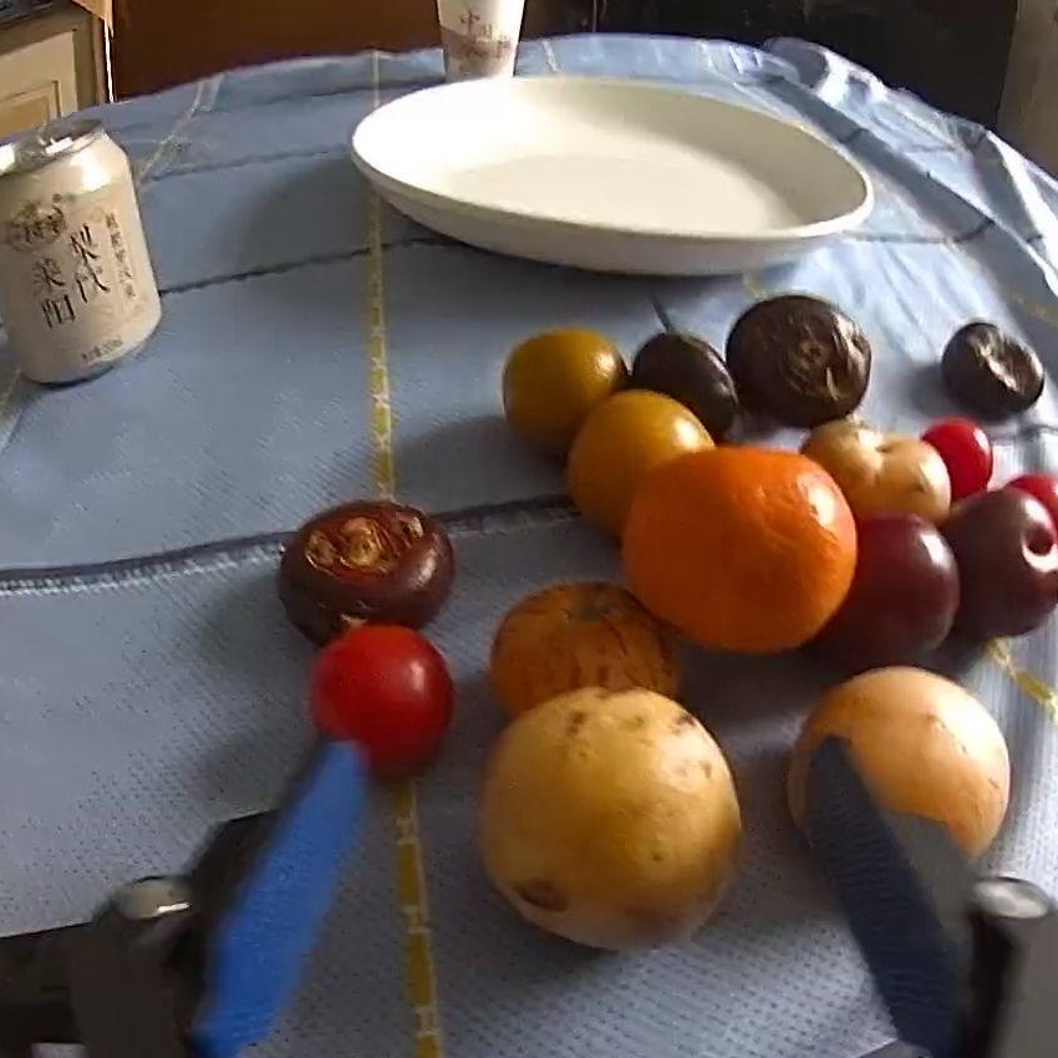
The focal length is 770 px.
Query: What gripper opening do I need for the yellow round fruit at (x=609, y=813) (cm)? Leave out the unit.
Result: 4.1
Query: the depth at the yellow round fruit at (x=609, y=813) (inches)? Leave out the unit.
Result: 4.2
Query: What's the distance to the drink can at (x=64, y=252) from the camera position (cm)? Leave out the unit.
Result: 20.3
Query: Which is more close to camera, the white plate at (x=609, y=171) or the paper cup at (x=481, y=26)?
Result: white plate
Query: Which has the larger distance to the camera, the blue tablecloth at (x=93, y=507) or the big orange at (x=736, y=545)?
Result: blue tablecloth
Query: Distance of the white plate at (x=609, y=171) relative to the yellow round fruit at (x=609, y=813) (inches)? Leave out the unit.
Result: 14.4
